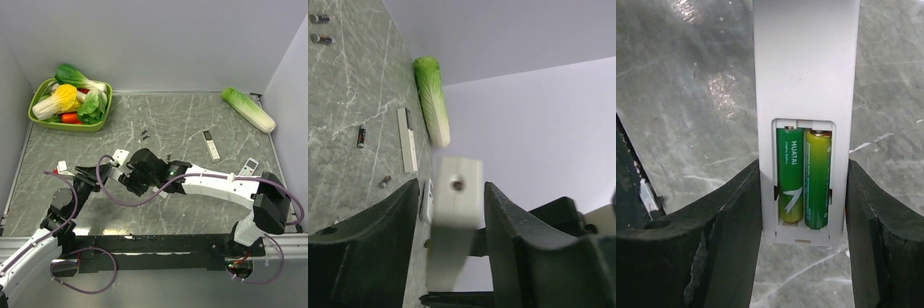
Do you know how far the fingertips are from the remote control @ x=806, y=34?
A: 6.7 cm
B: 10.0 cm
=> A
